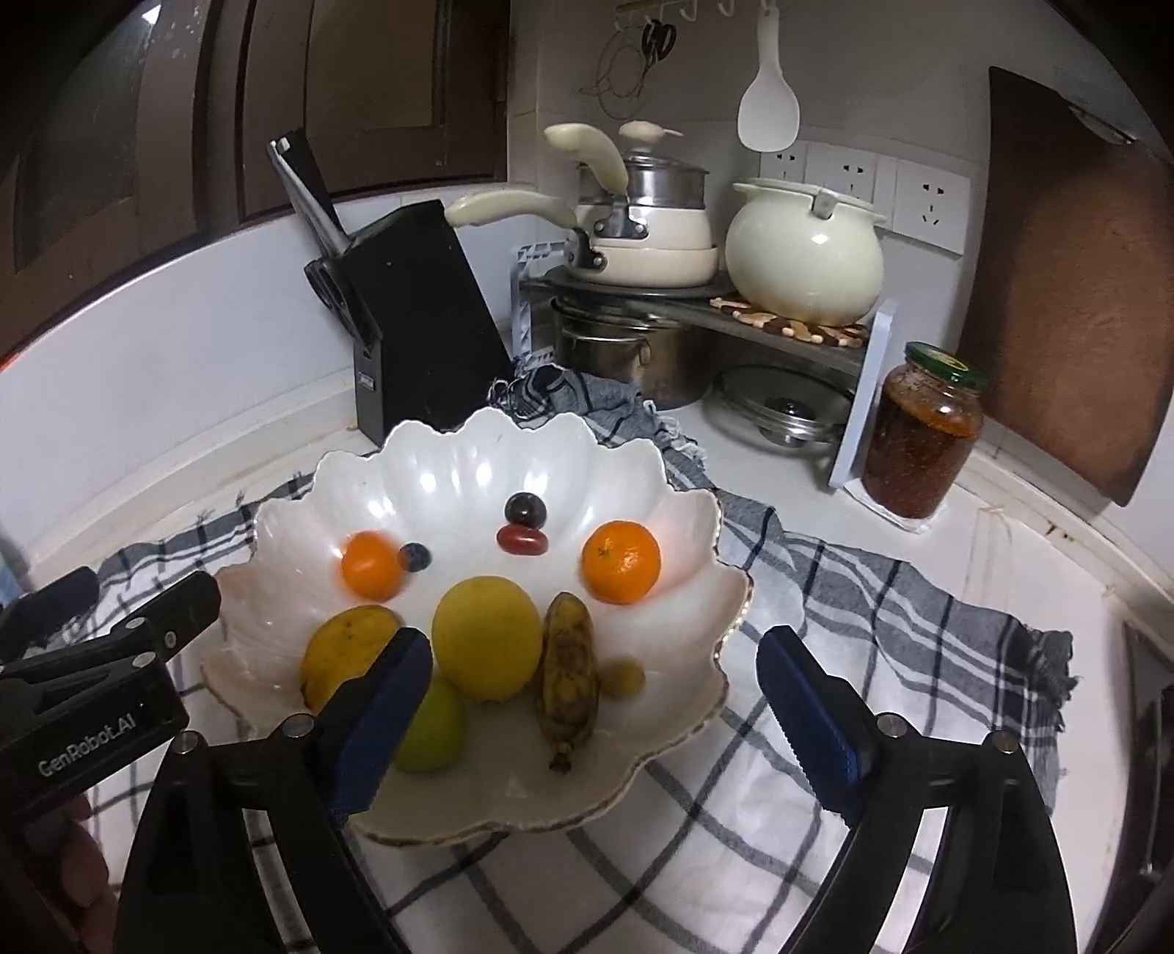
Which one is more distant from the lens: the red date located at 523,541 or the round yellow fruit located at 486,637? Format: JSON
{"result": "red date"}
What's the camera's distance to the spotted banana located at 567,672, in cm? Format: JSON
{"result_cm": 19.8}
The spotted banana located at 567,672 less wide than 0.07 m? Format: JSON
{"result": true}
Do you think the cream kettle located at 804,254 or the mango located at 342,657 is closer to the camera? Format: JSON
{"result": "mango"}
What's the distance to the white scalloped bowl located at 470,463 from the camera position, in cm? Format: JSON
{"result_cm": 32.1}
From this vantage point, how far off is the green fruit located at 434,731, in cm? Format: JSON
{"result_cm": 16.5}
